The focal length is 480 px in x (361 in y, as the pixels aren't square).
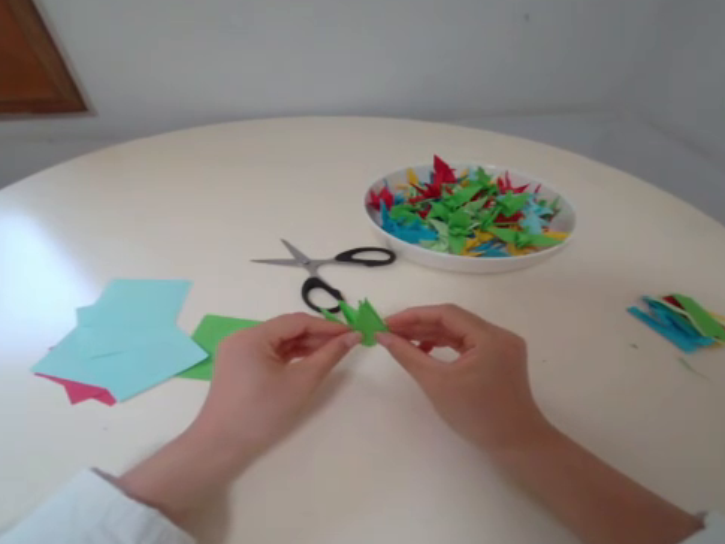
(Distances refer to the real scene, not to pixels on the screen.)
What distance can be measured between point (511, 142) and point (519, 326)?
0.425 meters

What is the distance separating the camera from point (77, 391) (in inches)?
12.25

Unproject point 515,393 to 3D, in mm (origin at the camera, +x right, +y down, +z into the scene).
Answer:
(82, 87, 251)

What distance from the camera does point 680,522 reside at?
216mm

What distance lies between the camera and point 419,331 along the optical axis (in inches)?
11.39

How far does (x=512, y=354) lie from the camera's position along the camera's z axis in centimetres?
25.6

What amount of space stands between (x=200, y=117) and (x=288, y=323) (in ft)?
2.219

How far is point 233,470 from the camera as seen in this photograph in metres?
0.229

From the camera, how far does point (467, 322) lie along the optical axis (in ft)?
0.861

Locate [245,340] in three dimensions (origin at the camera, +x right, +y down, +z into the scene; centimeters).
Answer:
(-6.4, 5.1, 25.5)

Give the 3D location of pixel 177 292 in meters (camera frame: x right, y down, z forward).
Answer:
(-0.155, 0.024, 0.397)

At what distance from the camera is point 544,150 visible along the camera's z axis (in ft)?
2.181

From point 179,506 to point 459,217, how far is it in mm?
340

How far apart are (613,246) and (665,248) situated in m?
0.053

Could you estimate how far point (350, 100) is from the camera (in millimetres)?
800

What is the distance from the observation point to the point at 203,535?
221 millimetres
